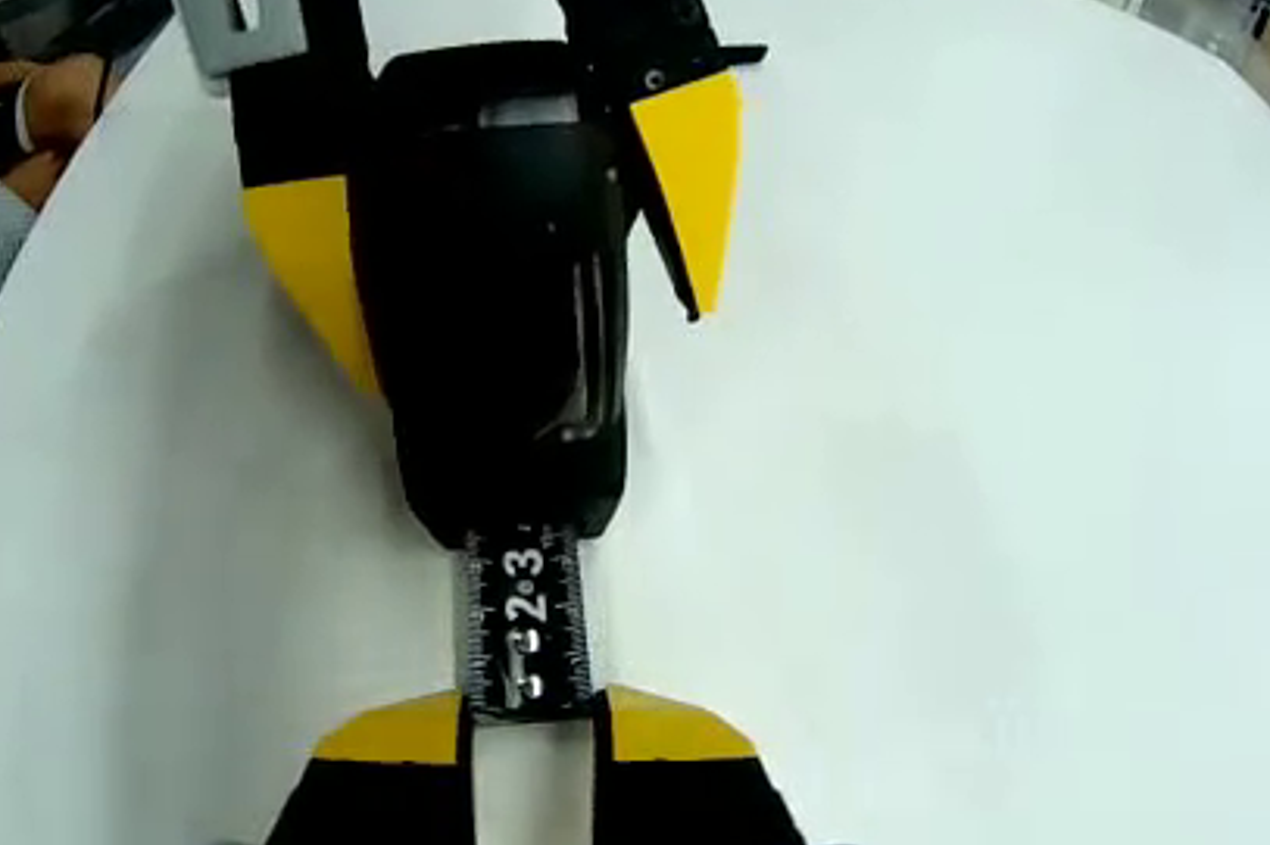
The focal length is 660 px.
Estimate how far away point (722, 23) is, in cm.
27.9
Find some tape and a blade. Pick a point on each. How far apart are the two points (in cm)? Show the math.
Tape: pixel (503, 332), depth ≈ 10.2 cm
Blade: pixel (522, 618), depth ≈ 11.9 cm
Difference across the image ≈ 5.2 cm
Depth difference = 11.9 - 10.2 = 1.7 cm
Total distance = √(difference across the image² + depth difference²) = √(5.2² + 1.7²) = 5.5 cm
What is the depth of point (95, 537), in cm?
14.3
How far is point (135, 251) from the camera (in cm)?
20.3
